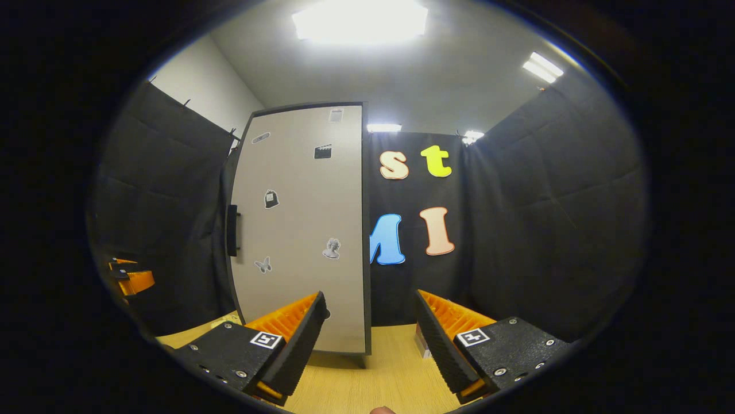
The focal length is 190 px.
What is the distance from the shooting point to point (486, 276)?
767 mm

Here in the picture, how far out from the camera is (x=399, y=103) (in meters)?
2.116

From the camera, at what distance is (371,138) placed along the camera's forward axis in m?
1.248

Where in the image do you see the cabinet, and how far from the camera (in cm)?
(298, 230), 38.0 cm

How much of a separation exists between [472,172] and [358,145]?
945 mm

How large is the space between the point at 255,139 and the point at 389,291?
3.101 feet

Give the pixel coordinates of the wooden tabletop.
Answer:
[367,379]

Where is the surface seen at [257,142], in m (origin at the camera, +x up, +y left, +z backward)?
(0.209, 0.297, -0.394)

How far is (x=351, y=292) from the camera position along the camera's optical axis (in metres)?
0.379

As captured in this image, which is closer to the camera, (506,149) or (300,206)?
(300,206)

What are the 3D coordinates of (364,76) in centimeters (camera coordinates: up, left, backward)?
(186.9, 4.9, -166.3)

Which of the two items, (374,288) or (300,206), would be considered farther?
(374,288)

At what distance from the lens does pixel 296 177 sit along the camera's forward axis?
0.402 meters

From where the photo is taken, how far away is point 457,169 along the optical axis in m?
1.130

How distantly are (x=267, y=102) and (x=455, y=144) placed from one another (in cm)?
257.6

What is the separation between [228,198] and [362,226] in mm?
341

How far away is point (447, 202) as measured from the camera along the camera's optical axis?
104.0 centimetres

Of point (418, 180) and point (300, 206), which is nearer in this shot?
point (300, 206)

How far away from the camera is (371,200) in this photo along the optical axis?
105.0 centimetres
